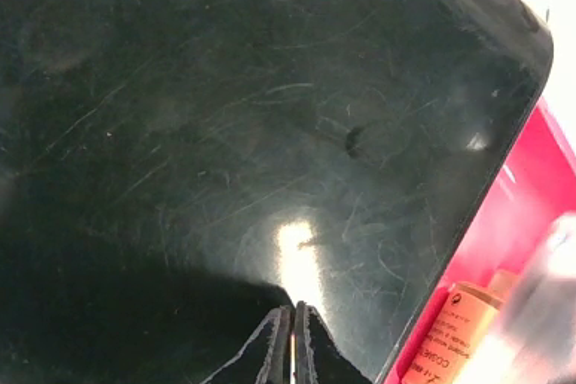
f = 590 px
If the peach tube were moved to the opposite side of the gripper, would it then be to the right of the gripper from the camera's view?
no
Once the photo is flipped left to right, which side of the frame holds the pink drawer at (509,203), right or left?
left
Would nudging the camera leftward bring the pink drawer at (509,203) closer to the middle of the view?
no
